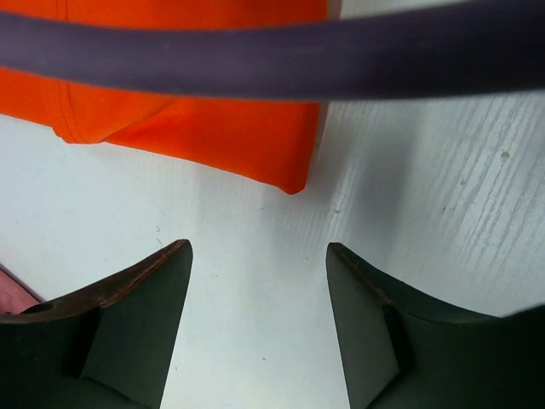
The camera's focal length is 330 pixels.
In the gripper's forward direction, the gap from the tips to the orange-red shirt near (213,128) measures 3 inches.
The left/right displacement of the orange-red shirt near (213,128) relative to the tool tip is 1 inch left.
